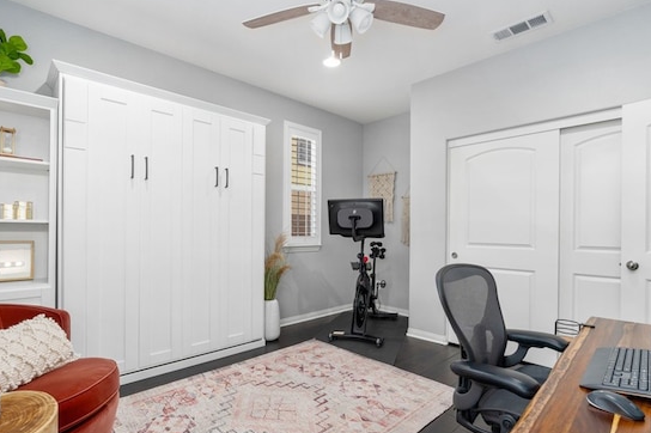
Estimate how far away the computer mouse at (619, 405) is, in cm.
85.5
